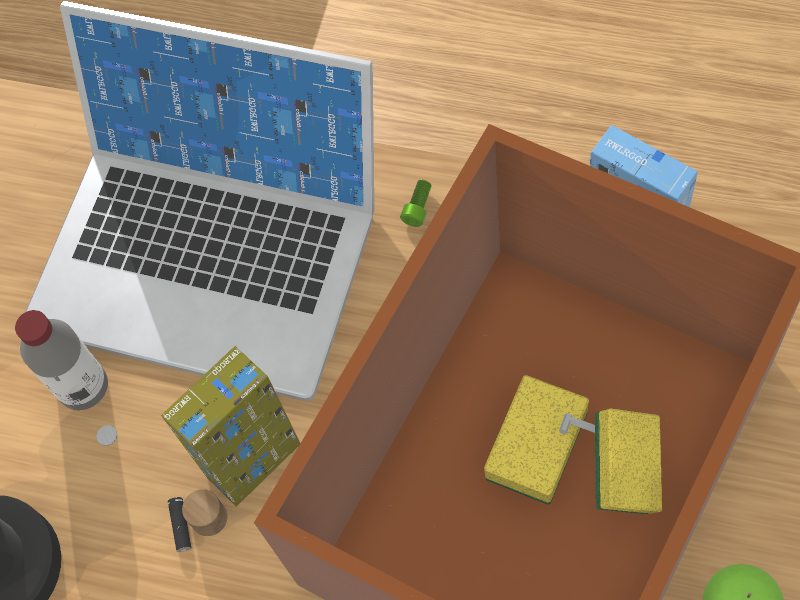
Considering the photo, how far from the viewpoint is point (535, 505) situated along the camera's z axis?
1.264 m

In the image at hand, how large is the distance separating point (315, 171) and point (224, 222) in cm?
11.3

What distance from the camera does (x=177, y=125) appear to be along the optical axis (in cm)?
138.4

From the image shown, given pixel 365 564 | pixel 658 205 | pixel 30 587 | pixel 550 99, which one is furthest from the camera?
pixel 550 99

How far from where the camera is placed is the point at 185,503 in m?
1.260

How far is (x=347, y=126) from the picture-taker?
1315 mm

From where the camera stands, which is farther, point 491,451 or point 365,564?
point 491,451

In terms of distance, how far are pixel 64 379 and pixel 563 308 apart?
486mm

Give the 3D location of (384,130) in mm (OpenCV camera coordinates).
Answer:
(-26, -282, 2259)

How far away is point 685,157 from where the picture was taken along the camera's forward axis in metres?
2.189

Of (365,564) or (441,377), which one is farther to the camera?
(441,377)

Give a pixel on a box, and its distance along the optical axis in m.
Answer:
(233, 425), 1.160 m

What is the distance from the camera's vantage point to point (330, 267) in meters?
1.375

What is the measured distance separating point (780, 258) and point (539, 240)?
0.265 m

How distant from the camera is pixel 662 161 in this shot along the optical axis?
120.0 cm

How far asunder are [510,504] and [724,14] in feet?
4.287

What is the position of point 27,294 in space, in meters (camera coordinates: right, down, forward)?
(-0.385, -0.006, 1.406)

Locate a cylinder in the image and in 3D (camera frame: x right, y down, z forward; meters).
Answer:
(204,512), at (-0.180, 0.196, 1.255)

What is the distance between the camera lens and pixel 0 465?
133.0cm
